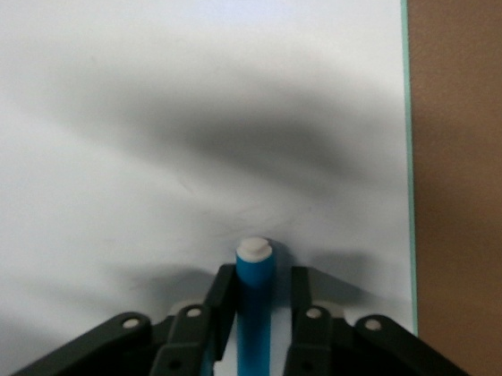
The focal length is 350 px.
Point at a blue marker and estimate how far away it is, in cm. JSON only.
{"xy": [254, 305], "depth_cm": 14.9}
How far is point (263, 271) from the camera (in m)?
0.145
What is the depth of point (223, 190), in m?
0.151
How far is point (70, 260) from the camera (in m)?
0.158
